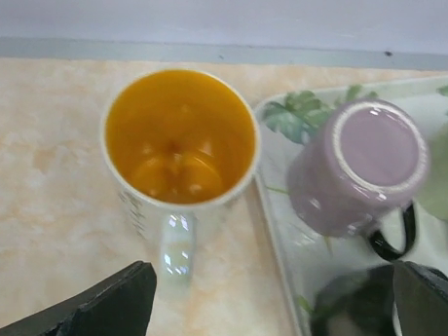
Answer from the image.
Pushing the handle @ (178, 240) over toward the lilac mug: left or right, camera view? right
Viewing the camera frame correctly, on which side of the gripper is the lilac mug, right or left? right
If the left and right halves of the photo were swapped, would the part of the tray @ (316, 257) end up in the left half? yes
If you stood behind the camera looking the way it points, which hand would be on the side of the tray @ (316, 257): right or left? right
